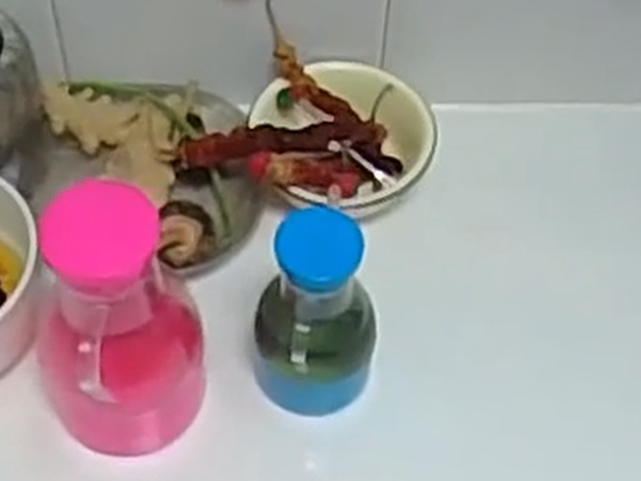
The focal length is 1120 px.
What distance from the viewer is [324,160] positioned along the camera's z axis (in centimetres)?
66.5

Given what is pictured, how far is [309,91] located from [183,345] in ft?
0.645

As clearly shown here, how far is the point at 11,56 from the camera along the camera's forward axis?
61.6 centimetres

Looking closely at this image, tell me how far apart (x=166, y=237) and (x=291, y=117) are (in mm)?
110

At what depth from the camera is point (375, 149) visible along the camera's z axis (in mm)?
678

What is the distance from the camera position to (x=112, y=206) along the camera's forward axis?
491mm

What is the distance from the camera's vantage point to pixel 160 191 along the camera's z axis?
26.49 inches

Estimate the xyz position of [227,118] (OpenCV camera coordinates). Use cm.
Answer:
(-5.9, -7.7, 70.8)

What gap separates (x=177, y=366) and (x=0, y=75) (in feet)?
0.622

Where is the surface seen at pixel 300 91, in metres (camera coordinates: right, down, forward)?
(-0.012, -0.091, 0.684)

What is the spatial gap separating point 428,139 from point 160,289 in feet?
0.706

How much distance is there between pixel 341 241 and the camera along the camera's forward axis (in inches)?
21.01

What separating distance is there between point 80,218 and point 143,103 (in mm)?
236

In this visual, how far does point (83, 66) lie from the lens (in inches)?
29.39

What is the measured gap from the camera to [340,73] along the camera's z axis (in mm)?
691

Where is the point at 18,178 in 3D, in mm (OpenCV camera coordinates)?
(-181, -37, 663)

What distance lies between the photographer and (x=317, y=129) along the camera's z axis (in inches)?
25.99

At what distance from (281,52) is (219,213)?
0.106 m
